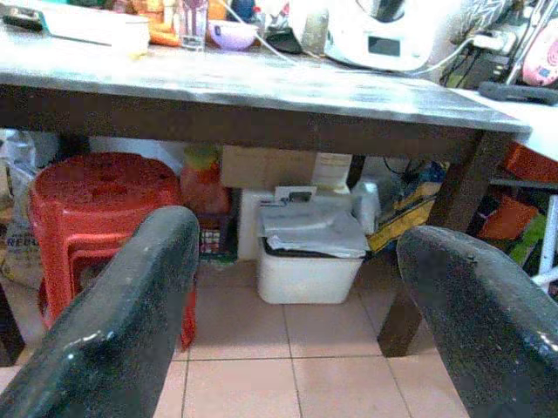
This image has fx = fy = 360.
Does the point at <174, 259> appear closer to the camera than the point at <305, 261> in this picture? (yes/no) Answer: yes
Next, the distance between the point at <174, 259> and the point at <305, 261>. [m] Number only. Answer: 0.964
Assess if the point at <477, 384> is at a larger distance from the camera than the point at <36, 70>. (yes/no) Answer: no
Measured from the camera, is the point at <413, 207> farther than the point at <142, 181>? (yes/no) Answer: yes
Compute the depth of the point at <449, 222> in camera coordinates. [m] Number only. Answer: 0.774
